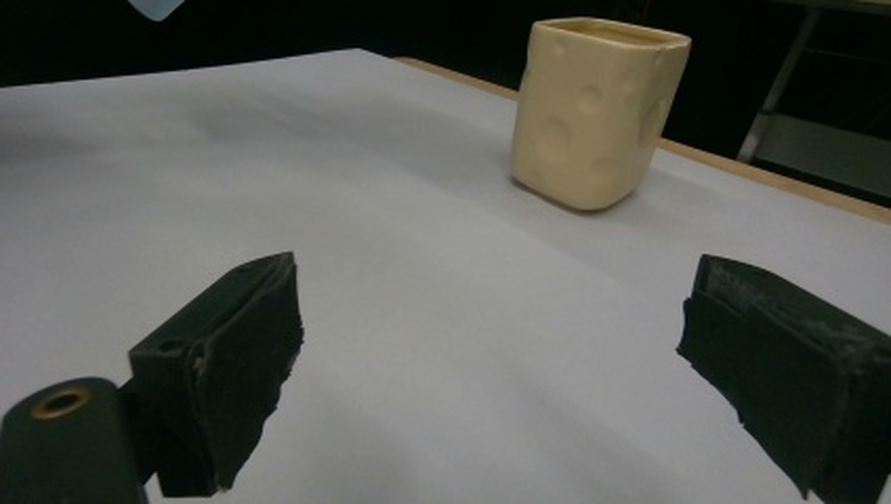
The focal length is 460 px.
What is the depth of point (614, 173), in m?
0.299
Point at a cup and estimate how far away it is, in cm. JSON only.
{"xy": [599, 112], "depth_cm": 27.4}
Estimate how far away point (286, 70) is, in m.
0.557
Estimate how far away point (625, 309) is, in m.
0.238
